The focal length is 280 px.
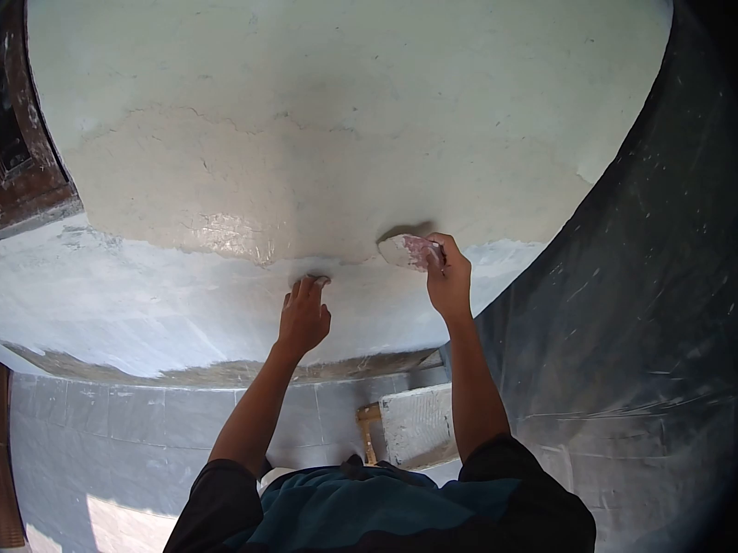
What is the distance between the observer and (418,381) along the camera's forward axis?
1.42 meters

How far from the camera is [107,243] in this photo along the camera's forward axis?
30.2cm

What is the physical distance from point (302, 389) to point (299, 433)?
221mm

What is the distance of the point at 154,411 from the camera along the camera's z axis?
40.06 inches

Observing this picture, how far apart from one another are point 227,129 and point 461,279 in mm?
355

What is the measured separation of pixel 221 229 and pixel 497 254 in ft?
1.76

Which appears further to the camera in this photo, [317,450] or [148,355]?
[317,450]

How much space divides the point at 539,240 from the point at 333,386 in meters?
1.14

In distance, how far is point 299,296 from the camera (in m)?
0.48

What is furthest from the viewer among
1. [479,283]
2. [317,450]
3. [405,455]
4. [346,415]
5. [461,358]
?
[346,415]

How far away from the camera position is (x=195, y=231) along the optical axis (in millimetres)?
349

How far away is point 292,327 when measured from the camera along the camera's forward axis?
0.45m

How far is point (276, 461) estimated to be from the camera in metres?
1.03

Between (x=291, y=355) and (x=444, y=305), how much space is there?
0.25 m

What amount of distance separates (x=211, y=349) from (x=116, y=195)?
0.59m

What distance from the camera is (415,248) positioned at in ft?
1.43

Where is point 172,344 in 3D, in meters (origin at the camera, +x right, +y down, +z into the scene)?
(-0.563, 0.197, 0.659)

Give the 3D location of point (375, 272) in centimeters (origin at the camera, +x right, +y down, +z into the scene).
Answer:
(1.2, -0.8, 52.9)

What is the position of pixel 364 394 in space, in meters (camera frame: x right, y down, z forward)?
(-0.013, 0.589, 1.329)

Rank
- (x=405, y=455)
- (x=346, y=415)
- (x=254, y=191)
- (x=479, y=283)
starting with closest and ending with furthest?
(x=254, y=191) < (x=479, y=283) < (x=405, y=455) < (x=346, y=415)

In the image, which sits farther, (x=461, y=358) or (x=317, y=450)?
(x=317, y=450)

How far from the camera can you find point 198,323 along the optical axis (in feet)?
1.90

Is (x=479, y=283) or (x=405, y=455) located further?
(x=405, y=455)
